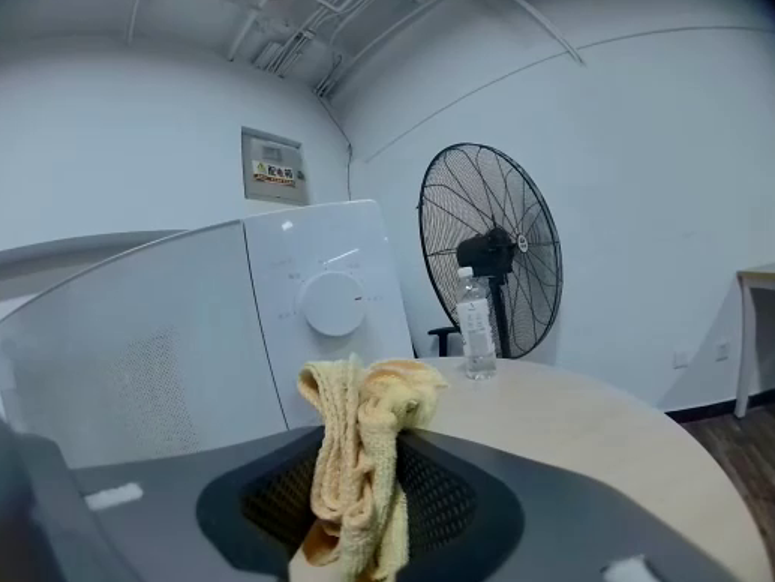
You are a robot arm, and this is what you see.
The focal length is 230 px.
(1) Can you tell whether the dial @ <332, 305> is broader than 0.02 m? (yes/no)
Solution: yes
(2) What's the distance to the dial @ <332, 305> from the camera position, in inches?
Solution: around 5.0 in
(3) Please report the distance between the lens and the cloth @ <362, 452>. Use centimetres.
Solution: around 8.2 cm
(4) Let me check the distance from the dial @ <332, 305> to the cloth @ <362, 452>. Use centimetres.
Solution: around 7.8 cm
